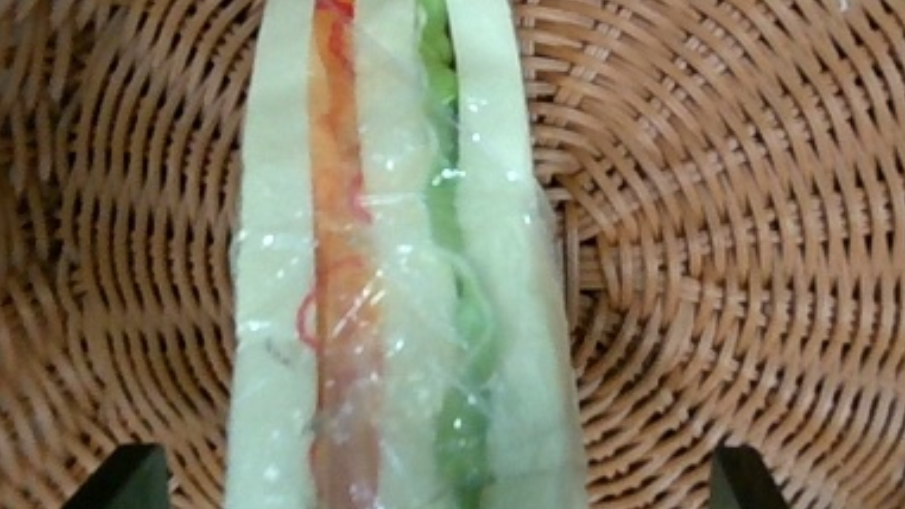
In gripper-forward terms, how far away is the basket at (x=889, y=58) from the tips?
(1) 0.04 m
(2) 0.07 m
1
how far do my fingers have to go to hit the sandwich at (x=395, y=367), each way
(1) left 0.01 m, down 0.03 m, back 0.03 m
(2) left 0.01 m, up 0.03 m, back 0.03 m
2
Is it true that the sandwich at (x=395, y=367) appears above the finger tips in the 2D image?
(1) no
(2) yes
2
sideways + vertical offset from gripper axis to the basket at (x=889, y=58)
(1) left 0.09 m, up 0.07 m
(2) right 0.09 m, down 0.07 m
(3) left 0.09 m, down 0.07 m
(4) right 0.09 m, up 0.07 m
4
